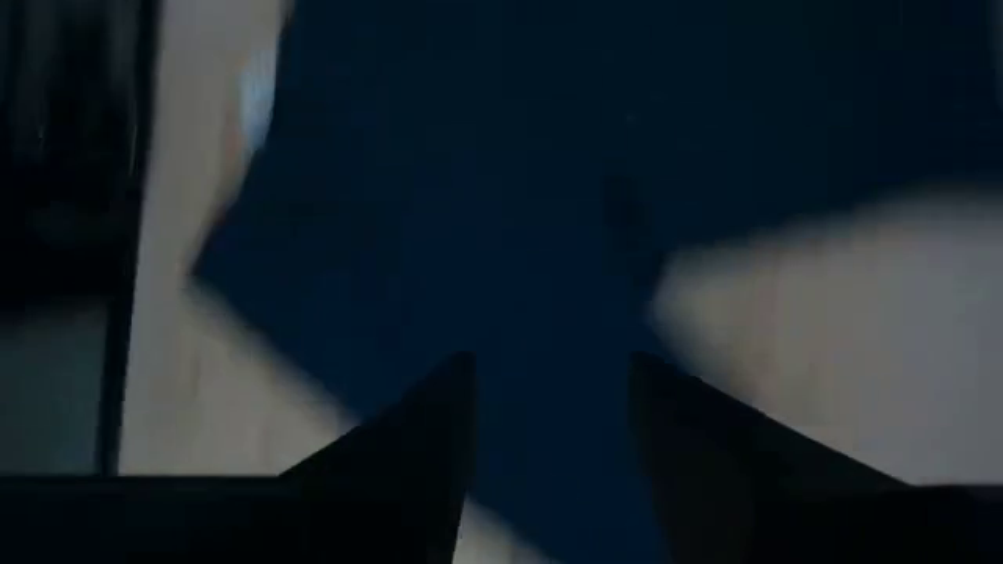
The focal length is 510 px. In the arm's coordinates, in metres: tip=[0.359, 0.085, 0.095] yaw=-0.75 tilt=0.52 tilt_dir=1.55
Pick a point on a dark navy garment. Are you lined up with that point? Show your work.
Dark navy garment: at (486, 118)
Where the gripper would land: (615, 334)
Gap right in the picture ≈ -0.057 m
Gap up in the picture ≈ 0.095 m
Picture right, in the arm's axes = (cos(yaw), sin(yaw)) = (cos(-0.75), sin(-0.75)) = (0.732, -0.682)
Picture up, in the arm's axes = (-sin(yaw), cos(yaw)) = (0.682, 0.732)
Move = gap right × picture right + gap up × picture up = -0.057 × (0.732, -0.682) + 0.095 × (0.682, 0.732) = (0.023, 0.108) m
New position = tip + move = (0.359, 0.085) + (0.023, 0.108) = (0.382, 0.193) m
Distance to move = √(0.023² + 0.108²) = 0.110 m
Lined up (within 0.02 m)? 0.110 ≥ 0.02, so no
